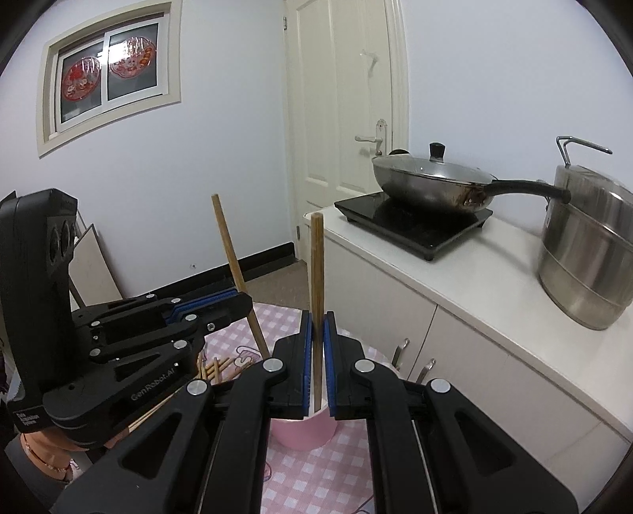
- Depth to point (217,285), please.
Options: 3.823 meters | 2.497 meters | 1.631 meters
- 1.631 meters
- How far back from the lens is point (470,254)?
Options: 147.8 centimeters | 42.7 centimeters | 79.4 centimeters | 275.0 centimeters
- 42.7 centimeters
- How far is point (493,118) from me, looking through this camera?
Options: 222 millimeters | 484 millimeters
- 484 millimeters
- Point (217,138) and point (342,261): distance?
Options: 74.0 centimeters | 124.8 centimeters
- 124.8 centimeters
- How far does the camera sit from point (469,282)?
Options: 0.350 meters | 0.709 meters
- 0.350 meters
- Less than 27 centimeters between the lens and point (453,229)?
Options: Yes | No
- No
